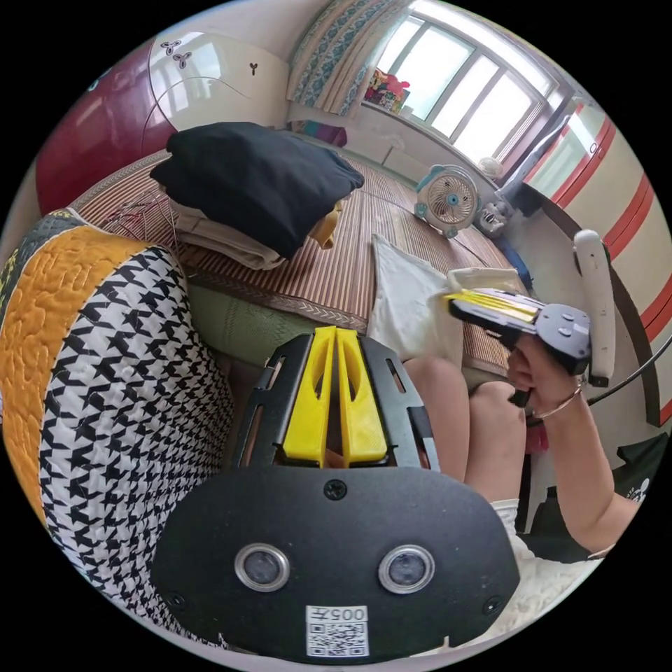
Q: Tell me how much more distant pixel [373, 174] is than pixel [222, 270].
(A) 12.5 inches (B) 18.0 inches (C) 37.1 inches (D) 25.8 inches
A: D
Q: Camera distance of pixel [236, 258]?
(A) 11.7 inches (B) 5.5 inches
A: A
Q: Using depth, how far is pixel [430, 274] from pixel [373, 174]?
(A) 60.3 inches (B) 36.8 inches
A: B
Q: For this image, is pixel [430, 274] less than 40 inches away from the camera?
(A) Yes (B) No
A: A
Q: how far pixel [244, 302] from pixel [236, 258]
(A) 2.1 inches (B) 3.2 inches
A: B
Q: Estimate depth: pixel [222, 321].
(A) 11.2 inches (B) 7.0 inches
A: A
